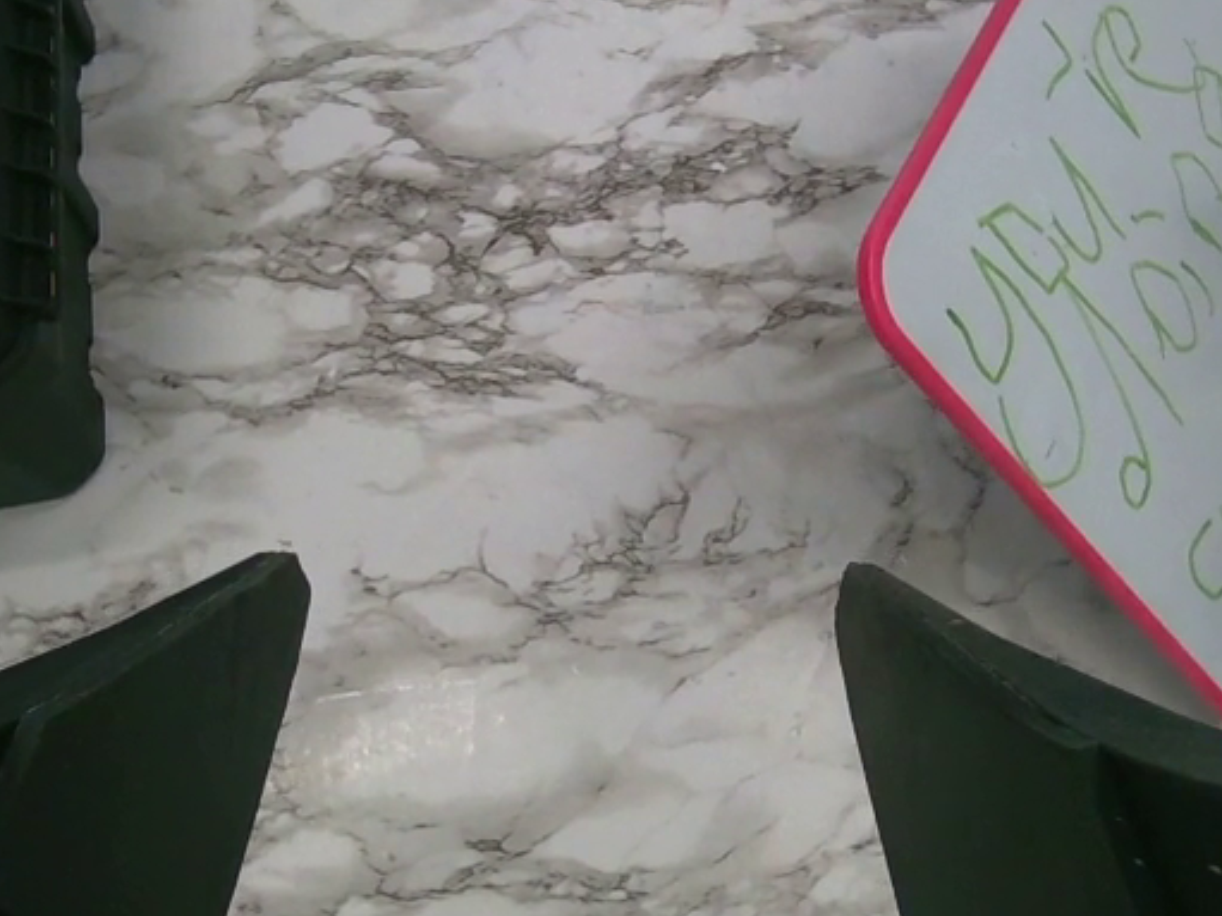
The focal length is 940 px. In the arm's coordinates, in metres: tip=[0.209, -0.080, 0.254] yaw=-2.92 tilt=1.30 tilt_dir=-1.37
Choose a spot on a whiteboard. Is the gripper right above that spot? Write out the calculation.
Whiteboard: at (1106, 259)
Going straight down, the gripper lands at: (539, 767)
Offset right in the image ≈ 0.198 m
Offset up in the image ≈ 0.159 m
Image right, in the arm's axes = (cos(yaw), sin(yaw)) = (cos(-2.92), sin(-2.92)) = (-0.976, -0.220)
Image up, in the arm's axes = (-sin(yaw), cos(yaw)) = (0.220, -0.976)
Move = offset right × image right + offset up × image up = 0.198 × (-0.976, -0.220) + 0.159 × (0.220, -0.976) = (-0.158, -0.199) m
Target = tip + move = (0.209, -0.080) + (-0.158, -0.199) = (0.051, -0.279) m
Distance to move = √((-0.158)² + (-0.199)²) = 0.254 m
Lined up (within 0.02 m)? 0.254 ≥ 0.02, so no
